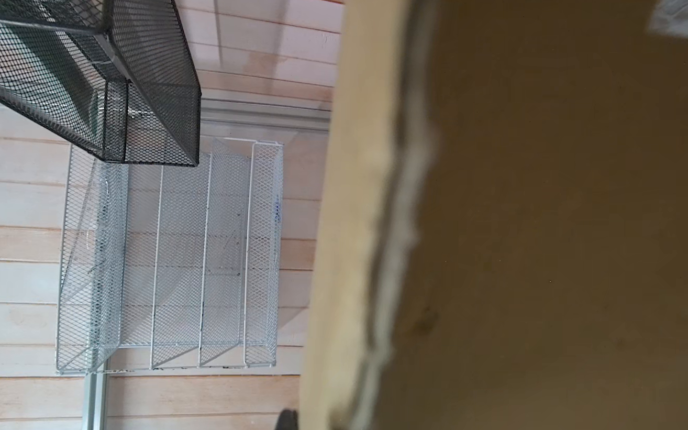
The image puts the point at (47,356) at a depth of 53.2 cm.
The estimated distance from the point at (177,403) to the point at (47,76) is 53.5 cm.
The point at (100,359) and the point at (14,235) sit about 25.8 cm from each other.
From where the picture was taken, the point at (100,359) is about 49.1 cm away.
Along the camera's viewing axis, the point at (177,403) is 59.0 cm out.
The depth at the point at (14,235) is 52.9 cm.
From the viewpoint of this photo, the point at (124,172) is 55.6 cm away.
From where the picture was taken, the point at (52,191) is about 55.2 cm away.
